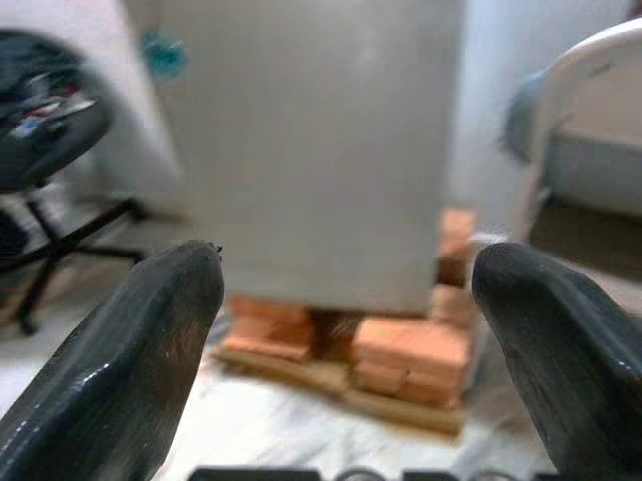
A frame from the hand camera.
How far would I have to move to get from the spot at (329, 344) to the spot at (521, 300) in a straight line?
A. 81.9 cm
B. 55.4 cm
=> A
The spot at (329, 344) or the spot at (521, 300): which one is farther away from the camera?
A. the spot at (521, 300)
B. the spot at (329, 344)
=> B
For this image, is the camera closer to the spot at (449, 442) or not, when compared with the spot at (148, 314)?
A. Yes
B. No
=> B
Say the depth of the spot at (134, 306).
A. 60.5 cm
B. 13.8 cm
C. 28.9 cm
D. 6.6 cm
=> D
